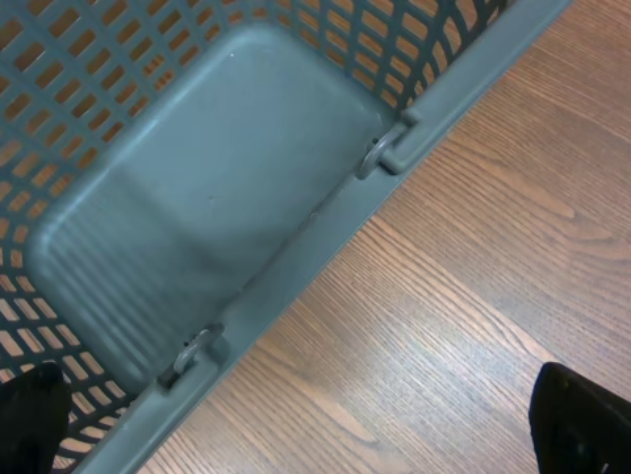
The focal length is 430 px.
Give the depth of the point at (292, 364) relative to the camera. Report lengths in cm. 40.7 centimeters
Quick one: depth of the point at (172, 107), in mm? 443 millimeters
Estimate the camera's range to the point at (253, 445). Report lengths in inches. 15.5 inches
